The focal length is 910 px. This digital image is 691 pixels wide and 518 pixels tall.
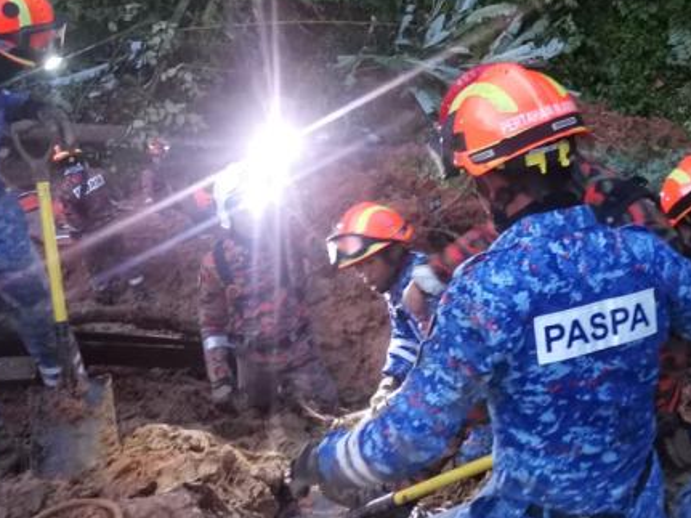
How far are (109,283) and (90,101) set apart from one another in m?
2.25

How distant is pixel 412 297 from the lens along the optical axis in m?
4.01

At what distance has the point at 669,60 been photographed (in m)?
7.93

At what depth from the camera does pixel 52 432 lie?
4.88m

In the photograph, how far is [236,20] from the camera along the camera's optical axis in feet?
27.7

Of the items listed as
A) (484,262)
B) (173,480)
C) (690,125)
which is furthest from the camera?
(690,125)

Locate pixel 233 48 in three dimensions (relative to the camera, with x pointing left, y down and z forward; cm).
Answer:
(103, -194, 843)

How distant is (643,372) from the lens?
270 centimetres

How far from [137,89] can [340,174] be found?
7.37 feet

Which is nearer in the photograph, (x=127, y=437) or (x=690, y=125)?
(x=127, y=437)

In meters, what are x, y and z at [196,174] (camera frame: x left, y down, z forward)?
(1.27, -0.74, 8.02)

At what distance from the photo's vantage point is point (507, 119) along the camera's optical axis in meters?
2.51

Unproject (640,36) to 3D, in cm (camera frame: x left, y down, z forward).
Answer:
(-270, -204, 804)

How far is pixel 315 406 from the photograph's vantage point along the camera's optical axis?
5.49 m

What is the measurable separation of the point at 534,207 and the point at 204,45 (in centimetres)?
641

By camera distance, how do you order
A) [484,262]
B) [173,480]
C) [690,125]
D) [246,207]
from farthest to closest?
[690,125], [246,207], [173,480], [484,262]

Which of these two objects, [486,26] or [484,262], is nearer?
[484,262]

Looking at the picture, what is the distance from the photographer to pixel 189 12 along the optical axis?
8.85 metres

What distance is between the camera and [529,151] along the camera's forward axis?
2.51m

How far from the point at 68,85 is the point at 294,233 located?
4.31 metres

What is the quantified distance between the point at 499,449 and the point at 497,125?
3.40ft

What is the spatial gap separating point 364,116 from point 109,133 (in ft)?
7.34

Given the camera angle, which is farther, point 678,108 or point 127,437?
point 678,108
